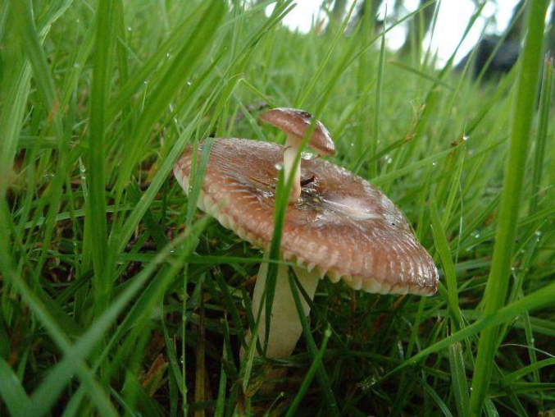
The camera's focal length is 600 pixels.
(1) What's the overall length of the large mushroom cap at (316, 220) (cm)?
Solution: It comes to about 7.3 centimetres.
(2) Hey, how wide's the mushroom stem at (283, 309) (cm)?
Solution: Roughly 1.7 centimetres.
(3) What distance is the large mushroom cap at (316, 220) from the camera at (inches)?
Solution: It's about 6.3 inches away.
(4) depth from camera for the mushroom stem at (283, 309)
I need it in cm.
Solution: Somewhere near 18.0 centimetres.
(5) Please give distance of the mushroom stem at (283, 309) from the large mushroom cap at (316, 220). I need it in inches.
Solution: Roughly 1.4 inches.
